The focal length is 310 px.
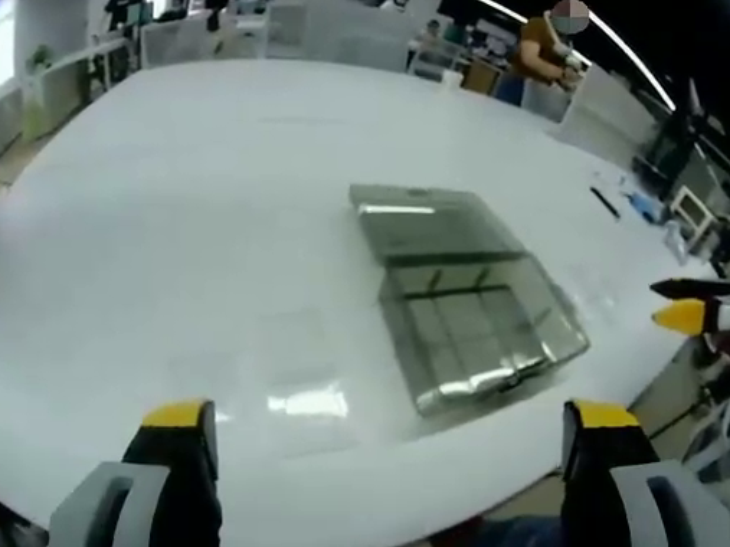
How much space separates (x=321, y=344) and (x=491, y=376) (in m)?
0.14

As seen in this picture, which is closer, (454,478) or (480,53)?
(454,478)

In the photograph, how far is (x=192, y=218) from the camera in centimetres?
28.5

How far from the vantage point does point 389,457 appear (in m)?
0.18

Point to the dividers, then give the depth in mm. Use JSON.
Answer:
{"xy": [300, 403], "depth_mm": 192}

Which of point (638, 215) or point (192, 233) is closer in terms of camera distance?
point (192, 233)

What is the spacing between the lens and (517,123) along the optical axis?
883 millimetres

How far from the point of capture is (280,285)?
0.832 feet

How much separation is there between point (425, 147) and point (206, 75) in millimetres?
679

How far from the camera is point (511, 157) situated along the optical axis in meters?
0.59

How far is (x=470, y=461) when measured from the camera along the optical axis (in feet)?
0.59

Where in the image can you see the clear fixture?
(467,307)

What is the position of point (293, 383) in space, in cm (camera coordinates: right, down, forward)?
(-5.1, 7.7, 20.1)

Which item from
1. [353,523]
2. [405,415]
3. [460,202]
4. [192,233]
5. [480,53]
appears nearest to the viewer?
[353,523]

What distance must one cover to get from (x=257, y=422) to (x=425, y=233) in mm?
234

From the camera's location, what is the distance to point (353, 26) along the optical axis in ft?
3.07

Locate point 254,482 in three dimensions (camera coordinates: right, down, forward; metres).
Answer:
(-0.072, 0.130, 0.149)

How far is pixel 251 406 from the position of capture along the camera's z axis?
0.600 ft

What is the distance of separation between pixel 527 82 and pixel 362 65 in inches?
31.80
